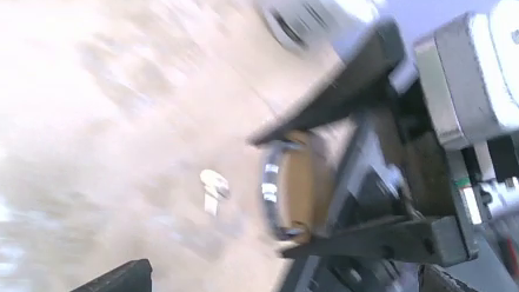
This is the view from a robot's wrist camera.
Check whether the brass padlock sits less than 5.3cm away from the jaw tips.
No.
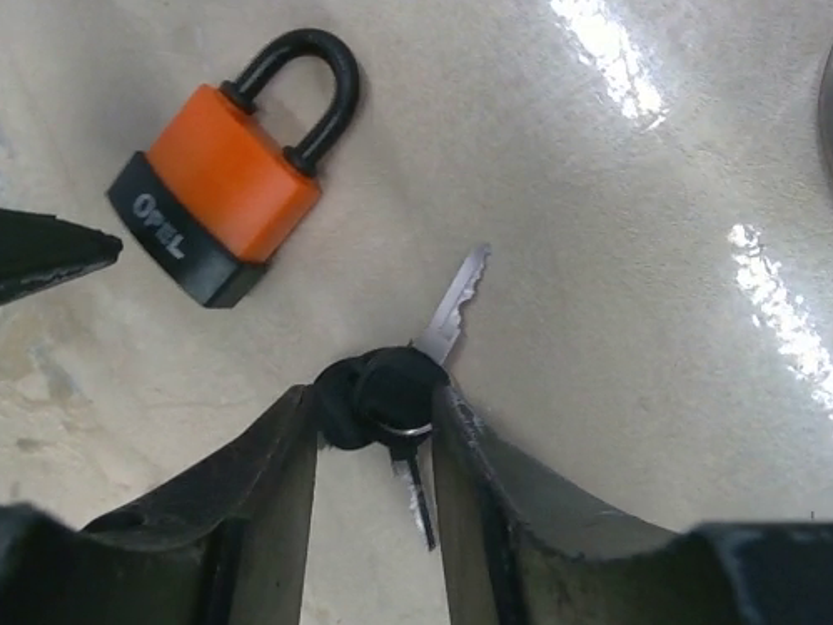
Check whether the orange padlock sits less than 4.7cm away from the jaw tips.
No.
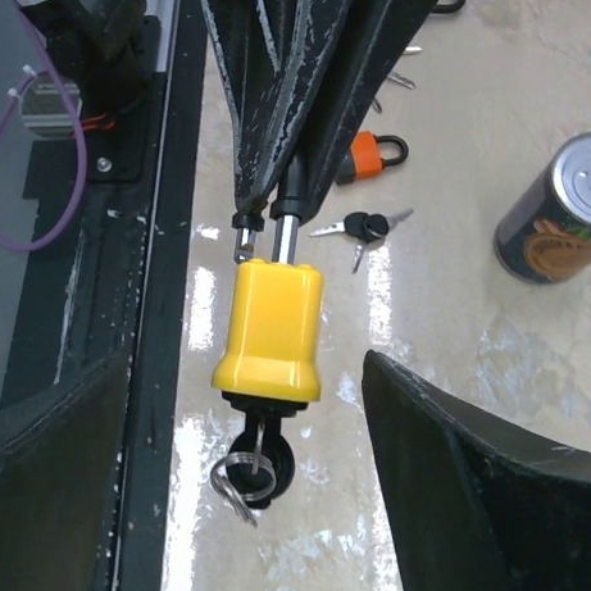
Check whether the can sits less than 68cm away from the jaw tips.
Yes.
